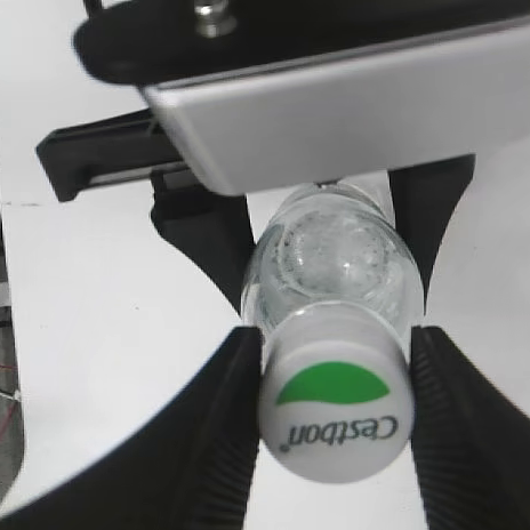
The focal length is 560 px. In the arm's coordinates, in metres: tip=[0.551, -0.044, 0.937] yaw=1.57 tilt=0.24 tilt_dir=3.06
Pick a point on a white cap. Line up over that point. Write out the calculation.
White cap: at (334, 411)
Spot straight below the gripper: (337, 370)
Error right in the image ≈ -0.001 m
Error up in the image ≈ -0.001 m
Image right, in the arm's axes = (cos(yaw), sin(yaw)) = (cos(1.57), sin(1.57)) = (0.001, 1.000)
Image up, in the arm's axes = (-sin(yaw), cos(yaw)) = (-1.000, 0.001)
Move = error right × image right + error up × image up = -0.001 × (0.001, 1.000) + (-0.001) × (-1.000, 0.001) = (0.001, -0.001) m
New position = tip + move = (0.551, -0.044) + (0.001, -0.001) = (0.552, -0.045) m
Length of the move = √(0.001² + (-0.001)²) = 0.001 m
Lined up already (within 0.02 m)? 0.001 < 0.02, so yes
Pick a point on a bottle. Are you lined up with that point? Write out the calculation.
Bottle: at (334, 257)
Spot straight below the gripper: (337, 370)
Error right in the image ≈ 0.001 m
Error up in the image ≈ 0.017 m
Image right, in the arm's axes = (cos(yaw), sin(yaw)) = (cos(1.57), sin(1.57)) = (0.001, 1.000)
Image up, in the arm's axes = (-sin(yaw), cos(yaw)) = (-1.000, 0.001)
Move = error right × image right + error up × image up = 0.001 × (0.001, 1.000) + 0.017 × (-1.000, 0.001) = (-0.017, 0.001) m
New position = tip + move = (0.551, -0.044) + (-0.017, 0.001) = (0.534, -0.043) m
Length of the move = √((-0.017)² + 0.001²) = 0.017 m
Lined up (within 0.02 m)? 0.017 < 0.02, so yes
